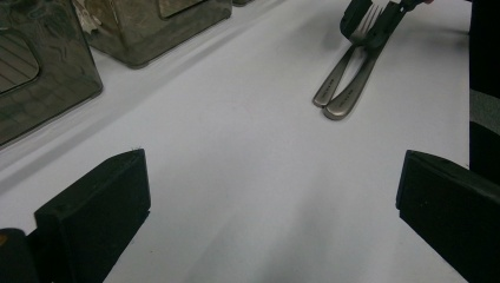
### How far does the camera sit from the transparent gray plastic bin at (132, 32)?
The camera sees the transparent gray plastic bin at (132, 32) at a depth of 199 mm.

